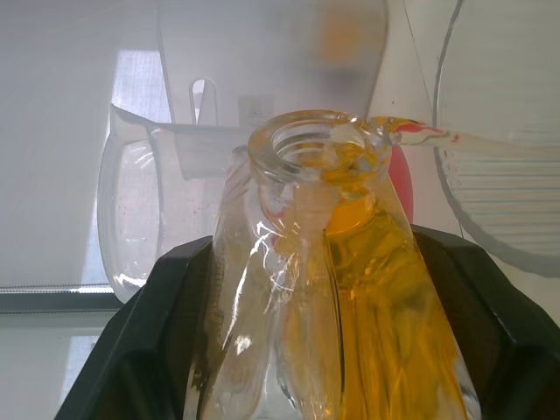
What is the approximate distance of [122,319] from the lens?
2.46 inches

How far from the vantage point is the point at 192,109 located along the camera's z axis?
377 mm

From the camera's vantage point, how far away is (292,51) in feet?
1.130

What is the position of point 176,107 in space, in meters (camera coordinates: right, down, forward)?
(-0.111, -0.112, 0.376)

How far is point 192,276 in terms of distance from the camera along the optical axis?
7.5 centimetres

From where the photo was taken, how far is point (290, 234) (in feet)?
0.277

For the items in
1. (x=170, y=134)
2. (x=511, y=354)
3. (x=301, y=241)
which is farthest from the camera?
(x=170, y=134)

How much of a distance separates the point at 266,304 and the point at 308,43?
327 mm

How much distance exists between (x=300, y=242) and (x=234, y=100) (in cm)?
32.1

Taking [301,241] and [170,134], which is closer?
[301,241]

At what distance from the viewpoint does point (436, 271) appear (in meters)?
0.077

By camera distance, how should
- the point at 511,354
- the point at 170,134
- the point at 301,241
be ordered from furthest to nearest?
1. the point at 170,134
2. the point at 301,241
3. the point at 511,354

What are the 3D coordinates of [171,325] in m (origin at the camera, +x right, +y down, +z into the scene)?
(-0.020, 0.021, 0.063)

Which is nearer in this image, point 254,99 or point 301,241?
point 301,241

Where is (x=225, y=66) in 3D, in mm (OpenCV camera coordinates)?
(-54, -145, 348)

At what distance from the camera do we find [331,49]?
34.9 cm

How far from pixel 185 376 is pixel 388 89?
1.204 feet

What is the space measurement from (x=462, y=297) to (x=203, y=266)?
56mm

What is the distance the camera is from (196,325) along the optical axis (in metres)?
0.074

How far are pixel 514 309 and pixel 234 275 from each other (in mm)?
57

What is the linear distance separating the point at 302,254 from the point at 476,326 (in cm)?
3.7

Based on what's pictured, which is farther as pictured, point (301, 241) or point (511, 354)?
point (301, 241)

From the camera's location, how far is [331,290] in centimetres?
7.6
